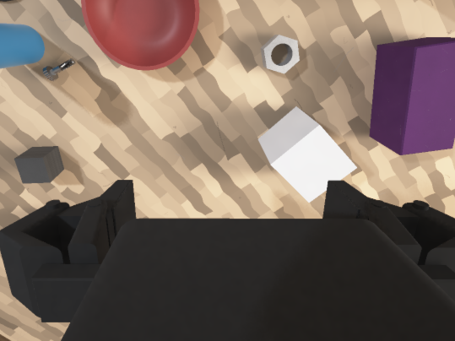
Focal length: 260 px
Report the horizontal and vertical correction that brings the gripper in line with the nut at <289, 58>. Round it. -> 5 cm to the right and 7 cm up, roughly.
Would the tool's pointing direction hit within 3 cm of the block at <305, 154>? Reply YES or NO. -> NO
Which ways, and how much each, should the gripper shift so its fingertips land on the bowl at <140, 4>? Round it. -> 6 cm to the left, 10 cm up and 11 cm forward in the gripper frame.
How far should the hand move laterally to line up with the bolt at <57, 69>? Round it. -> Roughly 13 cm to the left for the bolt at <57, 69>.
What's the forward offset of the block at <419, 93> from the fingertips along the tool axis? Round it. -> Roughly 8 cm ahead of the tips.
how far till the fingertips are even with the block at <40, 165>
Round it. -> 10 cm forward.
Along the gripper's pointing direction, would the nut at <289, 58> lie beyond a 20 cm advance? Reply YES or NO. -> NO
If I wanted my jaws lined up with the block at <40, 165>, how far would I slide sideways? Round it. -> Best guess: 15 cm to the left.
